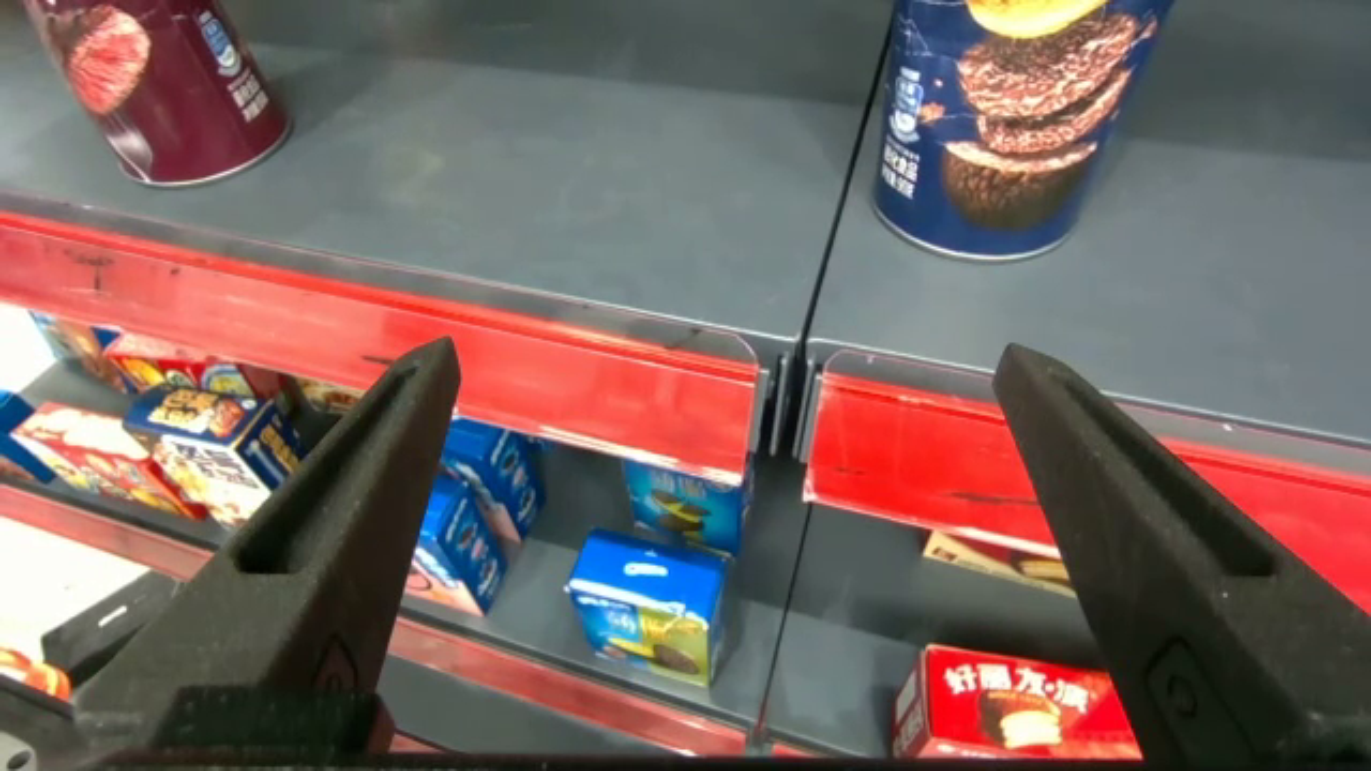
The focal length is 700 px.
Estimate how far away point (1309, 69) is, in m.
0.29
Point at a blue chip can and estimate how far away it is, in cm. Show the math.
Pixel: (1012, 71)
Endpoints: (885, 110), (1108, 134)
Size in pixels = sqrt((1108 - 885)^2 + (134 - 110)^2) = 224 px
Real size ≈ 6.4 cm
Depth = focal length * real size / size in pixels = 700 * 6.4 / 224 = 20.0 cm
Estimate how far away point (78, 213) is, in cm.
27.9
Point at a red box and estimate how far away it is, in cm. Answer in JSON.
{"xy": [988, 705], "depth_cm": 42.6}
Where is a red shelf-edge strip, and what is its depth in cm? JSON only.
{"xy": [592, 388], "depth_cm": 22.8}
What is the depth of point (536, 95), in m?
0.32
